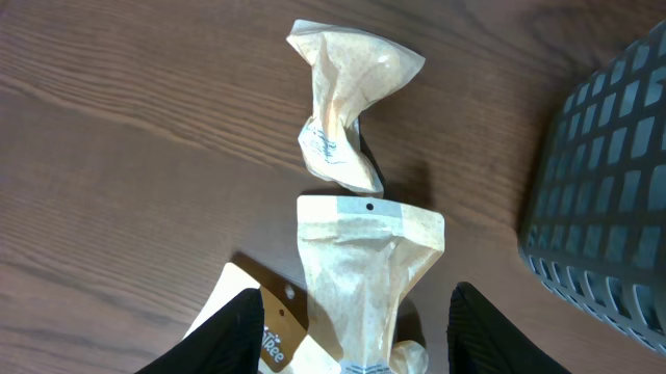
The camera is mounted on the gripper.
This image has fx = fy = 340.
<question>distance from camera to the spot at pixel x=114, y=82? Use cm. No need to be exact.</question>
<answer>39</answer>
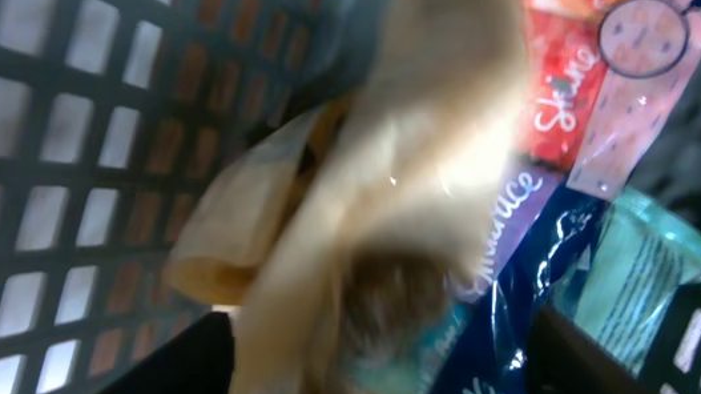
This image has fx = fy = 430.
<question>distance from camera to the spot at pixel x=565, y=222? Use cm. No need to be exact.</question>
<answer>14</answer>
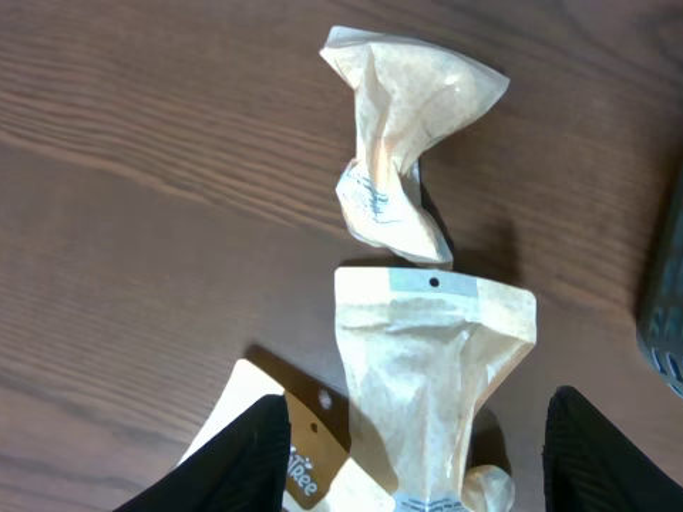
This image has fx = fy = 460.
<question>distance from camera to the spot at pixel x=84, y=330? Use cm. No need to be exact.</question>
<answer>40</answer>
